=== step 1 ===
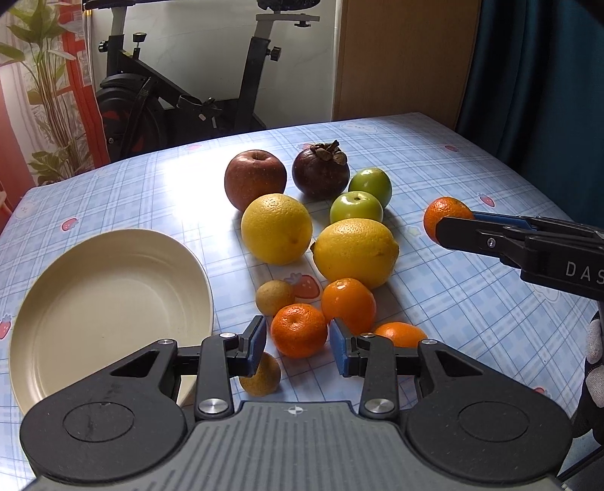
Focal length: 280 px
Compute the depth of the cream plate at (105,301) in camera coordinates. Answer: Approx. 20.0 cm.
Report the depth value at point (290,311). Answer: Approx. 17.9 cm.
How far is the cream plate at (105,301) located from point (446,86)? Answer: Approx. 75.9 cm.
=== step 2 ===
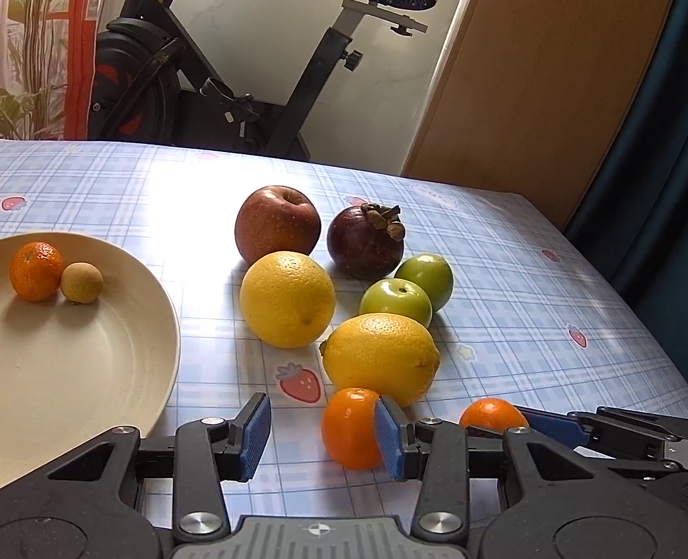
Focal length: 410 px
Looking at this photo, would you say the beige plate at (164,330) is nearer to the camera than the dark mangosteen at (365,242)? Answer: Yes.
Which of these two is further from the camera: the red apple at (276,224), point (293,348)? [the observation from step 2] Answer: The red apple at (276,224).
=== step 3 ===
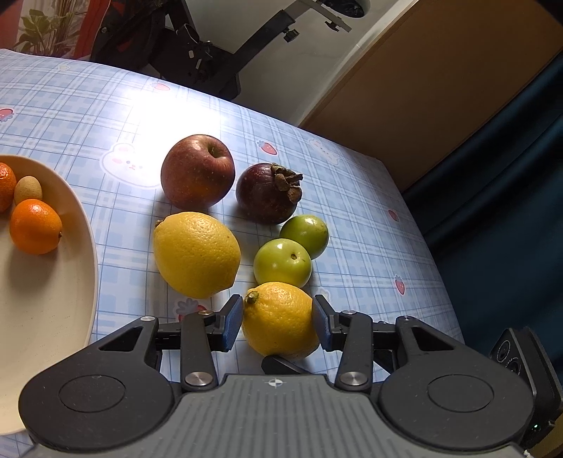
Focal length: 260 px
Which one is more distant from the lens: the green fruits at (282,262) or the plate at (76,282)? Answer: The green fruits.
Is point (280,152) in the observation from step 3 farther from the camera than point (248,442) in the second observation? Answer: Yes.
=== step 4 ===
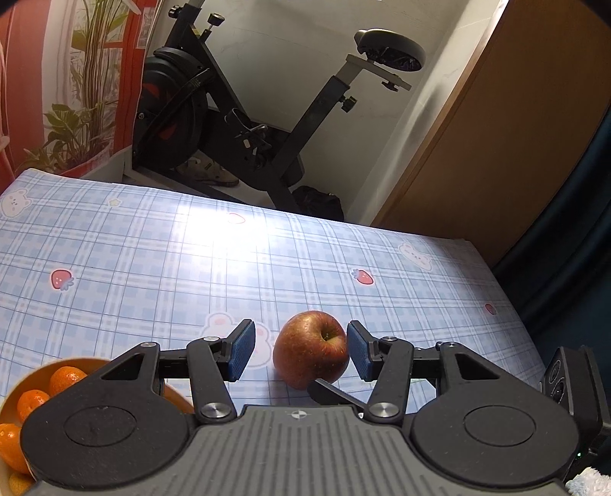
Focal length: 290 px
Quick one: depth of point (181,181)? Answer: Approx. 106.8 cm.
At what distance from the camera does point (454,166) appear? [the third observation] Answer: Approx. 53.4 cm.
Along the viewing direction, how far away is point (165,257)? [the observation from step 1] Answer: Approx. 22.1 cm.
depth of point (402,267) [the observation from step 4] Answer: Approx. 39.2 cm.
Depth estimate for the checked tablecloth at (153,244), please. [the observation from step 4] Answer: Approx. 27.0 cm.
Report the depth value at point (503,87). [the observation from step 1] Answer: Approx. 43.0 cm.
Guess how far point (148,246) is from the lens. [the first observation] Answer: Approx. 22.4 cm.
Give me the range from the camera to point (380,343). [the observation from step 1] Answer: Approx. 9.7 cm.
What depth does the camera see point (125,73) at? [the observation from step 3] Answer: Approx. 27.8 cm.
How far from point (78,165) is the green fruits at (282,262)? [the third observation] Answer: Approx. 20.2 cm.
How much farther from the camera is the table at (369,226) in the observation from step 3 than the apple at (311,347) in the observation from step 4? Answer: 20.1 cm.
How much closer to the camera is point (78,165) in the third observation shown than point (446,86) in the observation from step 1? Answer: 33.9 cm.
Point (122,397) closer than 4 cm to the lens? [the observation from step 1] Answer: No.
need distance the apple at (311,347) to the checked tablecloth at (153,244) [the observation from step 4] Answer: Approx. 19.5 cm.
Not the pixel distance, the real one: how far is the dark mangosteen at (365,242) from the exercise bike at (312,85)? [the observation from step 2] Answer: Approx. 77.0 cm.
